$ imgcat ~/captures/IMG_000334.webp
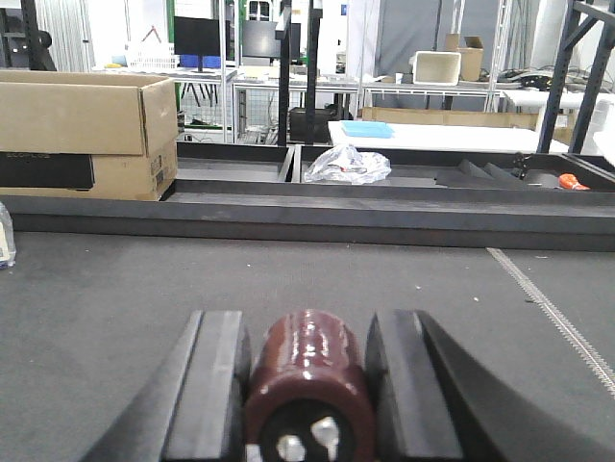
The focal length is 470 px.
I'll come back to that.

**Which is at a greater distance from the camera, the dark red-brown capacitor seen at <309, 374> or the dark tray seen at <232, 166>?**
dark tray

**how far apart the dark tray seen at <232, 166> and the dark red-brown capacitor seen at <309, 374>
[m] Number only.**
1.63

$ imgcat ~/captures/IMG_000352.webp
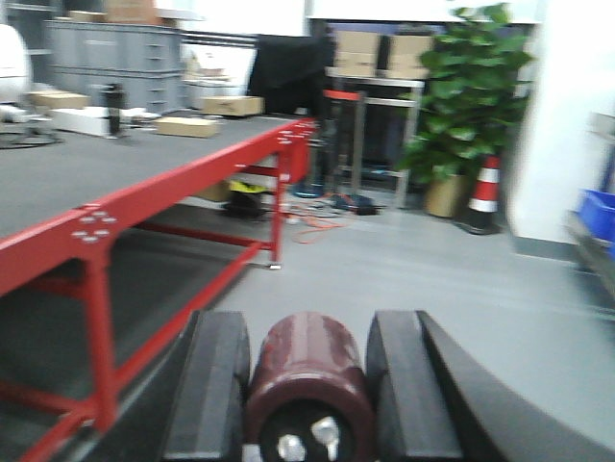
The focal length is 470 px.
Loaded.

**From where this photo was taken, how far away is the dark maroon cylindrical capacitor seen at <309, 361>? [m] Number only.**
0.10

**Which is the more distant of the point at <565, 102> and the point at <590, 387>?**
point at <565, 102>

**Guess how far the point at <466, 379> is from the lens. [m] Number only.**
0.08

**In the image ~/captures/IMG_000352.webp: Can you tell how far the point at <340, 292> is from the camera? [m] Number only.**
2.48

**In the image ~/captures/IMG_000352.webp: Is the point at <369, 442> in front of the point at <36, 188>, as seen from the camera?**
Yes.

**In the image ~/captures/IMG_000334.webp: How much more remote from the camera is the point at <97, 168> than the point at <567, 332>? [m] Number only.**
0.24

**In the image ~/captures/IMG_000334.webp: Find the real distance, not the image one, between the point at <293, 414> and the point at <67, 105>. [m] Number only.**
0.94

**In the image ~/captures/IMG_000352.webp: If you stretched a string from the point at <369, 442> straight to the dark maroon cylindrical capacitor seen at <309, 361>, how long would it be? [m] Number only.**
0.02

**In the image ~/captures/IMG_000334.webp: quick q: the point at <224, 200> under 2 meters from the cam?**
Yes.

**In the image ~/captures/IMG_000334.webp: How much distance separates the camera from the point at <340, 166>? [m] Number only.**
1.56

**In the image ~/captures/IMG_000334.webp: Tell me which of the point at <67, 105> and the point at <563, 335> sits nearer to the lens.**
point at <563, 335>

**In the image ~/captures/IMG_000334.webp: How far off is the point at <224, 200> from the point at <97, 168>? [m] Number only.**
0.27

